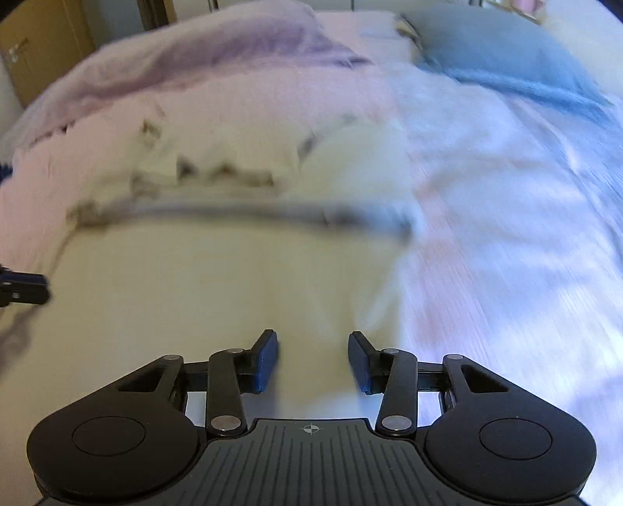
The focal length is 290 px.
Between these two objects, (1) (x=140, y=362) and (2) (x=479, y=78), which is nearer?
(1) (x=140, y=362)

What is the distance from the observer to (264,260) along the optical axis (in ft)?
0.669

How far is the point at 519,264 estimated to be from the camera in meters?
0.182

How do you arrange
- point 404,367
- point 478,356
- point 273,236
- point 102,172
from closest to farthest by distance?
point 404,367 → point 478,356 → point 273,236 → point 102,172

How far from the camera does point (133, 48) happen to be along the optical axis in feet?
1.281

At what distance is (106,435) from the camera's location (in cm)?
4.2

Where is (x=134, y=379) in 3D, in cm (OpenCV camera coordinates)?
(-4.9, 3.2, 6.9)

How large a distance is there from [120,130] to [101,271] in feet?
0.969

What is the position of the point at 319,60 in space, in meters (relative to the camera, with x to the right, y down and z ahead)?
(0.032, -0.363, 0.402)

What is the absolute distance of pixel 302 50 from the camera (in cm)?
40.1

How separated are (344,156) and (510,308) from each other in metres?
0.205

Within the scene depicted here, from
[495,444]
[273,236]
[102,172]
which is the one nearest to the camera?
[495,444]

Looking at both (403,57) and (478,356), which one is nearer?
(478,356)

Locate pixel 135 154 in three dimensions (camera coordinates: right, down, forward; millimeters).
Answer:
(-220, -152, 313)

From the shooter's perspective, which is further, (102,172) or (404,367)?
(102,172)

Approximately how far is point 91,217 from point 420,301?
32.5 centimetres

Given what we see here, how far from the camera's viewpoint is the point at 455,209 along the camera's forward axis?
221 mm

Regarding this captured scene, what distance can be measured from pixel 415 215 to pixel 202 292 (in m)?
0.175

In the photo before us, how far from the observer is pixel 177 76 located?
41.6 cm

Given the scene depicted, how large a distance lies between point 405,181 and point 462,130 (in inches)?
6.14

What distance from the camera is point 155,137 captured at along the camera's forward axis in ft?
1.073

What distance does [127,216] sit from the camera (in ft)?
0.798

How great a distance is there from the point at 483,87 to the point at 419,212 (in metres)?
0.342
